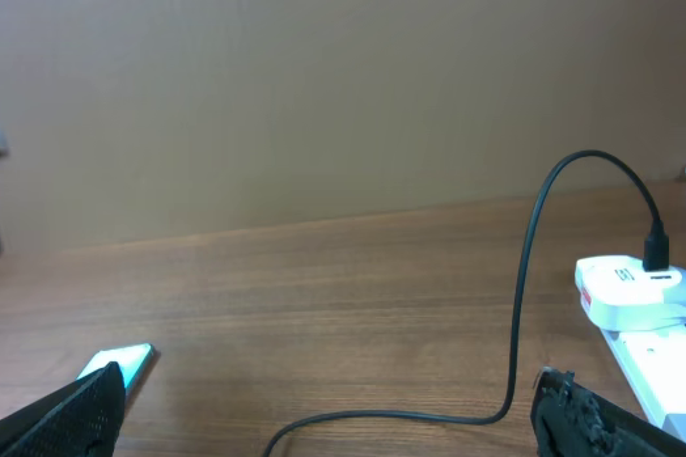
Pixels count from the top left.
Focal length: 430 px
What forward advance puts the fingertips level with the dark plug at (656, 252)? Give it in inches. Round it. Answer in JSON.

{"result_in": 8}

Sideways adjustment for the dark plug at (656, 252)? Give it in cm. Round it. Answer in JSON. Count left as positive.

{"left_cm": -25}

